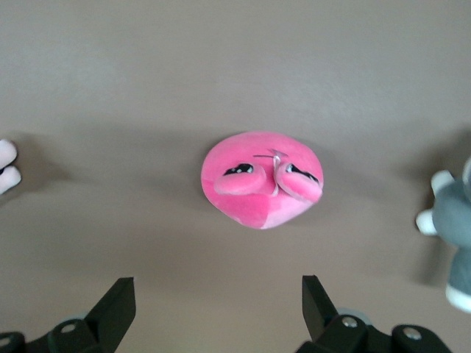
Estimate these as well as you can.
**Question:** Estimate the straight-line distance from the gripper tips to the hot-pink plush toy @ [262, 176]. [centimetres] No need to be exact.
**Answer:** 18

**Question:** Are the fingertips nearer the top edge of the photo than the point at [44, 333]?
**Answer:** yes

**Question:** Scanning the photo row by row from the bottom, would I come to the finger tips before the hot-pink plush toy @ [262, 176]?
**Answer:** yes

